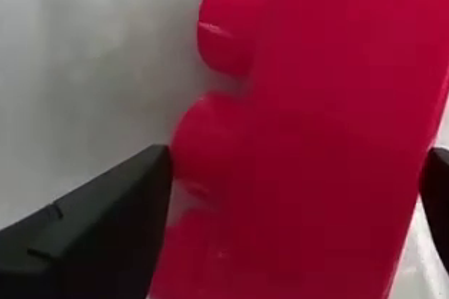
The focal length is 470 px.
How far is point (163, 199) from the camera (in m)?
0.097
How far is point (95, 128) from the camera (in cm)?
13.4
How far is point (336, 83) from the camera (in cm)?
9.5
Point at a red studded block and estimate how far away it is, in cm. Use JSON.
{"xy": [313, 139], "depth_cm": 9.7}
